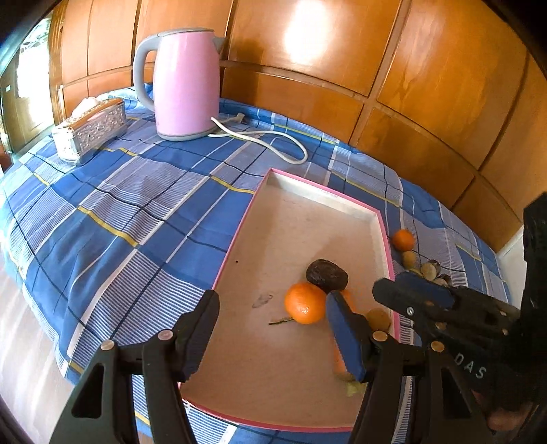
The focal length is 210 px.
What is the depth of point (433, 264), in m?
0.260
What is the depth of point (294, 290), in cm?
17.8
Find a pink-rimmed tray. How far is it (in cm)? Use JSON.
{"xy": [342, 202], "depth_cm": 30.4}
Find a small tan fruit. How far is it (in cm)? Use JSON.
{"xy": [377, 317], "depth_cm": 18.8}
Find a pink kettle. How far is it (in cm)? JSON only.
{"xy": [184, 85], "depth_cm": 28.5}
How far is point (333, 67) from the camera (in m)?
0.344
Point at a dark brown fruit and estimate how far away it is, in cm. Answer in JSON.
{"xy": [326, 276], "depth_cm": 19.8}
